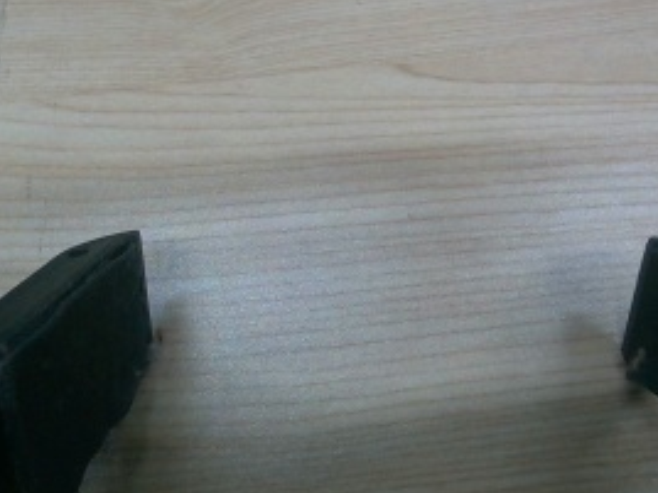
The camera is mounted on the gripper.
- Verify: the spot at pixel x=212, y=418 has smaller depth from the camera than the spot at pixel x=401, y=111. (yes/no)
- Yes
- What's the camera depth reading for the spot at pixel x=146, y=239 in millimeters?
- About 133 millimeters
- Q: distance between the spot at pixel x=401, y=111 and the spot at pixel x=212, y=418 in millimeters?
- About 90 millimeters
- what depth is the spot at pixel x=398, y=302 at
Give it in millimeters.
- About 126 millimeters
